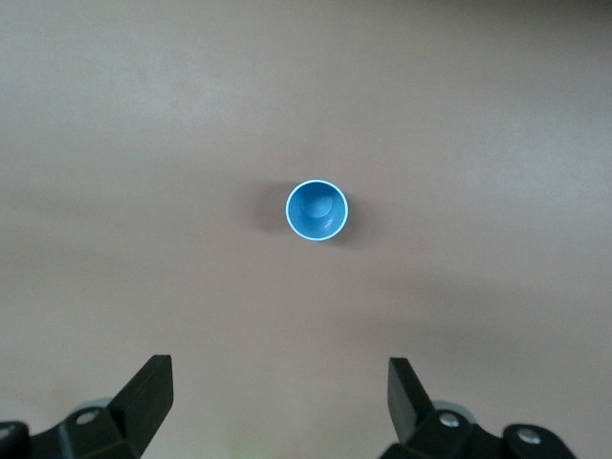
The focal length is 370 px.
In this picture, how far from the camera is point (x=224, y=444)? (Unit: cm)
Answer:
65.9
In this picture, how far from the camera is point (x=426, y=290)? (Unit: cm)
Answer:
59.5
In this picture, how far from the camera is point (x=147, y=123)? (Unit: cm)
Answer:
56.2
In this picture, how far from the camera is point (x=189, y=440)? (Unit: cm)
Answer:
66.0
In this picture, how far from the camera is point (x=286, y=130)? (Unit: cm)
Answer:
55.7
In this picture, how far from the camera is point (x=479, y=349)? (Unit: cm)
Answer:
61.1
